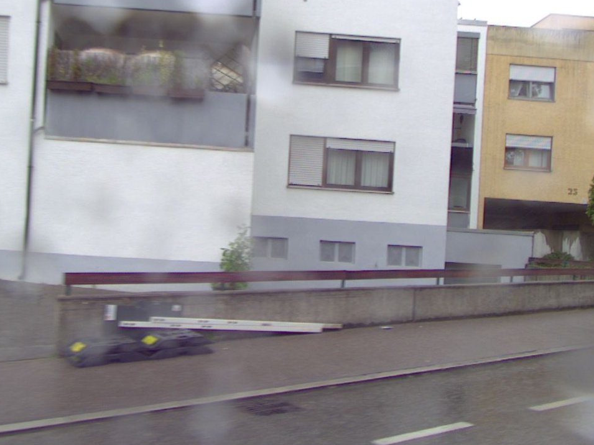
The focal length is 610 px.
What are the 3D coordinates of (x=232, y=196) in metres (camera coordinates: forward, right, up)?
(12.95, -1.38, 0.53)

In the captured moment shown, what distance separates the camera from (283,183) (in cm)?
1688

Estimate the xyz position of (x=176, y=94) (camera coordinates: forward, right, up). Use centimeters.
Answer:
(1287, -258, 261)

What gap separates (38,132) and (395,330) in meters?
8.16

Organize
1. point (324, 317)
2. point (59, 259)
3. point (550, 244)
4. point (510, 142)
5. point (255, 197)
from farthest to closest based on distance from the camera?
point (510, 142) → point (550, 244) → point (255, 197) → point (59, 259) → point (324, 317)

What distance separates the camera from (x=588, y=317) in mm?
11624

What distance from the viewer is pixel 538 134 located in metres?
26.8

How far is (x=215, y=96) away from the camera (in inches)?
509

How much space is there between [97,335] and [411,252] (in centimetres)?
1209

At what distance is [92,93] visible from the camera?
1245 centimetres

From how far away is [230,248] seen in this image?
12414 mm

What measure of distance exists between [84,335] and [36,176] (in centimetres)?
682

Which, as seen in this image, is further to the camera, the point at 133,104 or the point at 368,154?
the point at 368,154

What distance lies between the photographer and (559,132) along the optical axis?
26830mm

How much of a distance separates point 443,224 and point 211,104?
11144mm

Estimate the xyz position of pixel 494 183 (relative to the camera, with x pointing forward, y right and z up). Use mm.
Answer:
(26312, 7957, 1518)

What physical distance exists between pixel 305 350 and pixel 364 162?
10.1m

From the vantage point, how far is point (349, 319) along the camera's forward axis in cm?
924

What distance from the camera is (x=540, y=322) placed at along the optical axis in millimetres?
10550

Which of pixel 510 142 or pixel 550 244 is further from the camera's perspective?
pixel 510 142

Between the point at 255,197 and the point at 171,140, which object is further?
the point at 255,197

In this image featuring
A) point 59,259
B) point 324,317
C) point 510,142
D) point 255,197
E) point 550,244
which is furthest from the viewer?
point 510,142

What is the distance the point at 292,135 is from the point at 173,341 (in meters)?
10.7
